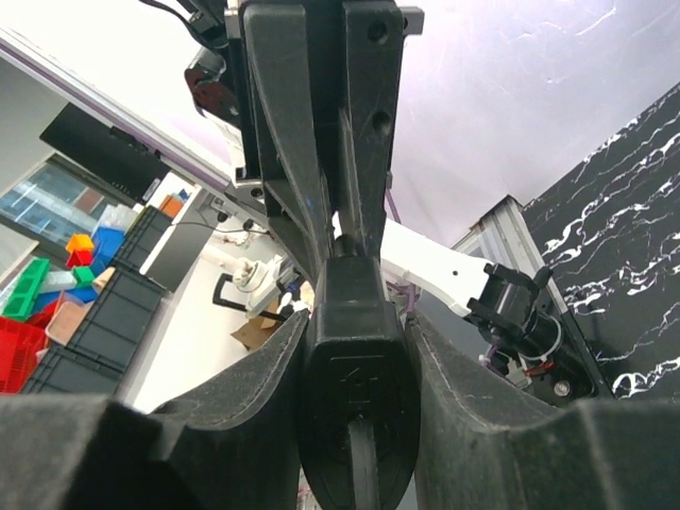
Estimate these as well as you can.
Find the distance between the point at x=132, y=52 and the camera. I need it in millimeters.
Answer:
682
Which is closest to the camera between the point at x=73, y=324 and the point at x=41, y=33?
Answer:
point at x=41, y=33
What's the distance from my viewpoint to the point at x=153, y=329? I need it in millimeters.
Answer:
2542
